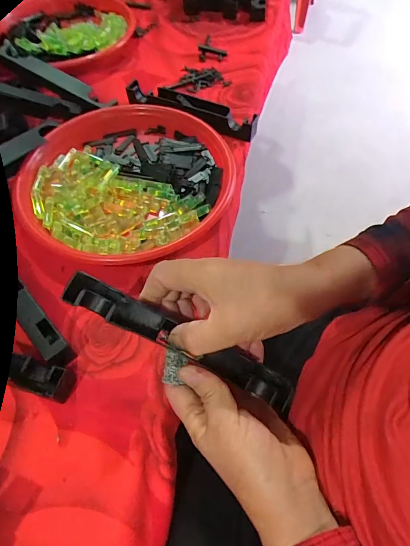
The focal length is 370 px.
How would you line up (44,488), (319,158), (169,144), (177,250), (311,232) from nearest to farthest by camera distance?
(44,488)
(177,250)
(169,144)
(311,232)
(319,158)

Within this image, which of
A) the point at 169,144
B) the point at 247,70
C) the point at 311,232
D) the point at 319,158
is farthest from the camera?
the point at 319,158

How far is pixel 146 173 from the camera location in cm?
45.9

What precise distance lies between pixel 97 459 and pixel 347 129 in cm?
167.0

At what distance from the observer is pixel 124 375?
1.127 ft

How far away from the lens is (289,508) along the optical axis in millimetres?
245

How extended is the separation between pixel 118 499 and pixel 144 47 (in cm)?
63.5

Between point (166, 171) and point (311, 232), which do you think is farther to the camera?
point (311, 232)

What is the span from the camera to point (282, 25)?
79.4 centimetres

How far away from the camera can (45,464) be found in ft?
1.03

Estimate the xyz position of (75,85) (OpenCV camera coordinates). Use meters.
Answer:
(-0.181, -0.261, 0.515)

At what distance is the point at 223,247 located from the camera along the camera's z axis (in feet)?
1.48

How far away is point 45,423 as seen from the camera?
0.33 m

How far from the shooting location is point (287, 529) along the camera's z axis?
0.24 metres

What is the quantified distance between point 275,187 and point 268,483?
1.05 metres

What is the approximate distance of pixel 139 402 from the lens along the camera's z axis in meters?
0.33

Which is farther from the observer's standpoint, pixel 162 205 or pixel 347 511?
pixel 162 205

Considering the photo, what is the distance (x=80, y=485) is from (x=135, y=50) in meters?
0.62

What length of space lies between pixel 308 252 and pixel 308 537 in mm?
898

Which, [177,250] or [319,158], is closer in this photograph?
[177,250]

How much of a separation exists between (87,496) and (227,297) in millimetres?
204

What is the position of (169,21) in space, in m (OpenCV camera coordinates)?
(-0.064, -0.450, 0.663)

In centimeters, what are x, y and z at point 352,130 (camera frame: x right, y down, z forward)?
(64.6, -62.4, 162.8)
